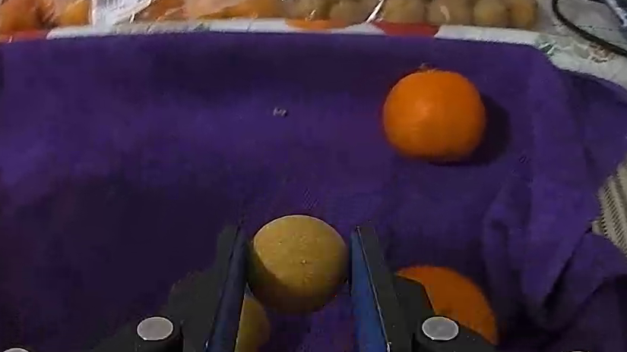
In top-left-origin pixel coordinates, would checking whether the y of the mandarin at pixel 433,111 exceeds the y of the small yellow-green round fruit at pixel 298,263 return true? No.
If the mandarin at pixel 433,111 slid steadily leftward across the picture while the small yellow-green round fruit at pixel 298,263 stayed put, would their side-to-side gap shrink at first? Yes.
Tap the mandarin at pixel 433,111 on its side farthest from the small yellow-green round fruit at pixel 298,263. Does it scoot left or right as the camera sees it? Left.
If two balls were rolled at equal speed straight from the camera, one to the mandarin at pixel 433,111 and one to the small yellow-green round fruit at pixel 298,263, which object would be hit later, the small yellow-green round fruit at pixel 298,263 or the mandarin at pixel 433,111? The mandarin.
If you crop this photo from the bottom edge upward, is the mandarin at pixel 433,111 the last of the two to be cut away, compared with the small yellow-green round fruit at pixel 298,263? Yes.
